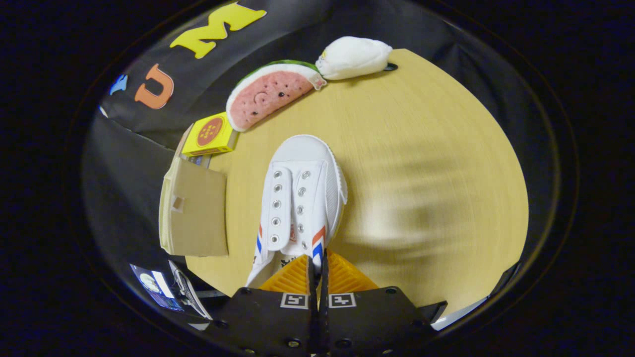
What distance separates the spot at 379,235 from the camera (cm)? around 18.7 centimetres
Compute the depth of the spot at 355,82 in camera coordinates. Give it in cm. around 29.8 centimetres
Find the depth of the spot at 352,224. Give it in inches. around 8.2 inches
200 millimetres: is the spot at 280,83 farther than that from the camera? yes
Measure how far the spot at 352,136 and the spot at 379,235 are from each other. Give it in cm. around 18.2 centimetres
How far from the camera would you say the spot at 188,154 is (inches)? around 16.8 inches
